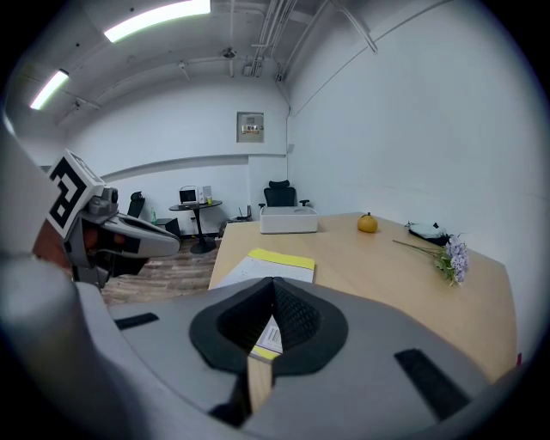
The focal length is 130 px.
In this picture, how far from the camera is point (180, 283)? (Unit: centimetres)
about 113.7 centimetres
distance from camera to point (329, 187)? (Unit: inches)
about 50.7 inches
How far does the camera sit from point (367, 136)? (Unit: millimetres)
about 751 millimetres
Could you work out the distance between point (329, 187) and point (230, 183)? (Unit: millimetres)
about 1613 millimetres
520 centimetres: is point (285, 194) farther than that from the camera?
no
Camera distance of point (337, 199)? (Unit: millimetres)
about 1192 millimetres
